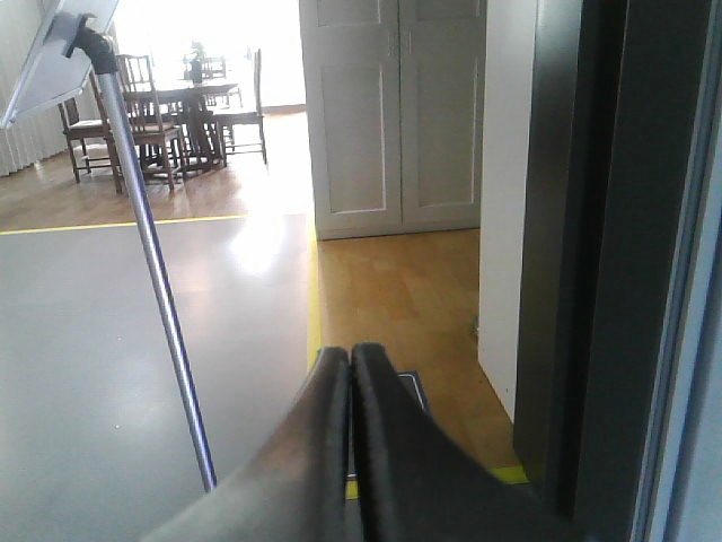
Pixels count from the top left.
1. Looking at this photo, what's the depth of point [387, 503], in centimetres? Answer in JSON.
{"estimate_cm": 6.4}
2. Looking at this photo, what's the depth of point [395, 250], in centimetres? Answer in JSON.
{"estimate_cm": 284.5}
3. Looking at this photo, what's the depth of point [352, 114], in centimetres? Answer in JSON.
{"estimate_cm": 286.2}
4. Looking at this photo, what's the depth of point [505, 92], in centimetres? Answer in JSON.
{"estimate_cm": 139.7}
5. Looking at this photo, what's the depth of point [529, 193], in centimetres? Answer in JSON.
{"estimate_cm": 116.0}
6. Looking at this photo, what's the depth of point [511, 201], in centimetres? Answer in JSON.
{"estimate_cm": 140.3}
